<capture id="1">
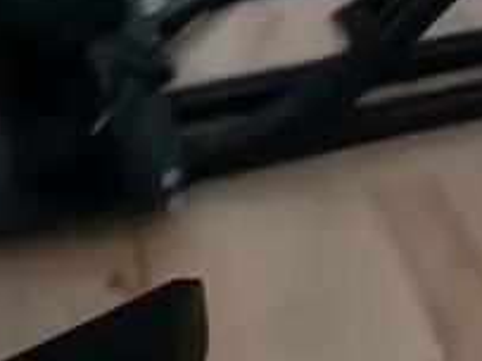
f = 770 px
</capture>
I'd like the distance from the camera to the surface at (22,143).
approx. 45.0 cm
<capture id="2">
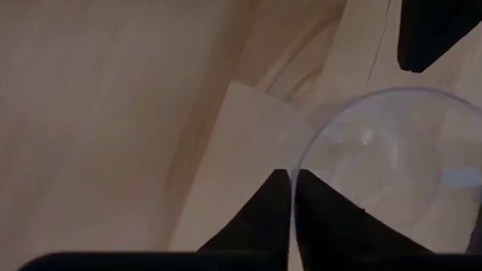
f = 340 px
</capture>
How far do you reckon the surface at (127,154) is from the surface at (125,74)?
approx. 3.8 cm
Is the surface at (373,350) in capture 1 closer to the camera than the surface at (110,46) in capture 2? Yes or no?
no
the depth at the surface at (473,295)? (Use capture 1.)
approx. 40.8 cm
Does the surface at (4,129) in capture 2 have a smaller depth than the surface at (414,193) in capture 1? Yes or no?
yes
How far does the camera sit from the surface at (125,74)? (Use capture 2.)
approx. 16.2 cm
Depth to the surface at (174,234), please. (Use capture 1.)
approx. 46.9 cm
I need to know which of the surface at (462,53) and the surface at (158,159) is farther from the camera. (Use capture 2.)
the surface at (462,53)
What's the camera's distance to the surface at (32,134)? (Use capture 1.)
approx. 44.4 cm
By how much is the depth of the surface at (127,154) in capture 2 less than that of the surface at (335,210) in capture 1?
30.0 cm
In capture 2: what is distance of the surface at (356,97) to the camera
approx. 19.2 cm
